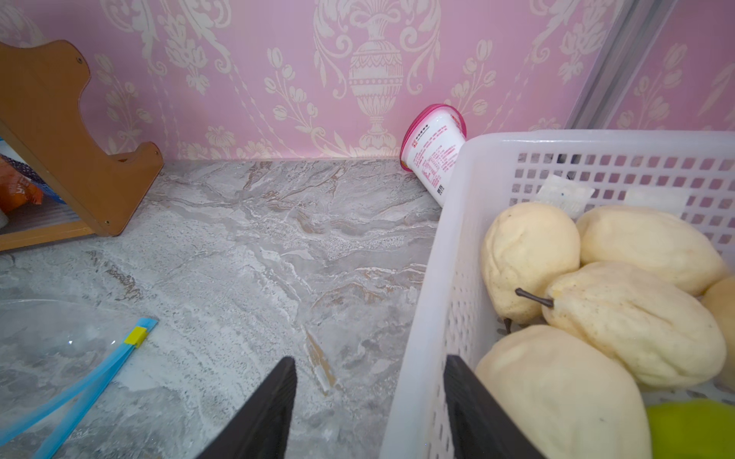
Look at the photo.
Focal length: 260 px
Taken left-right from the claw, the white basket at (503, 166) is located 0.116m to the right.
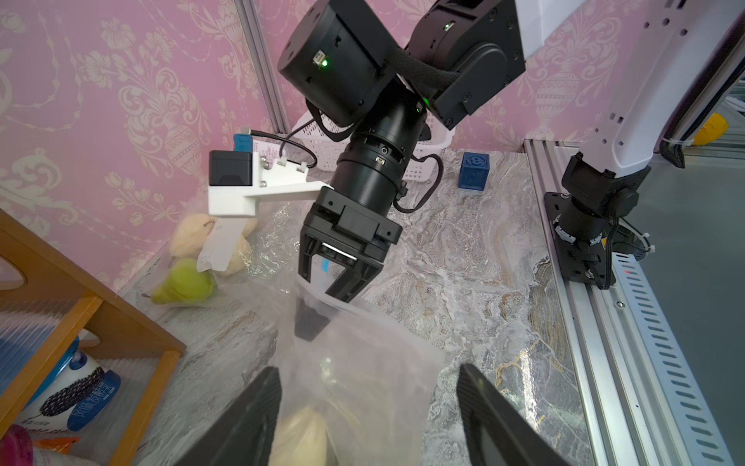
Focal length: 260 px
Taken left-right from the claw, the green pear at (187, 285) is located 0.270m to the left.
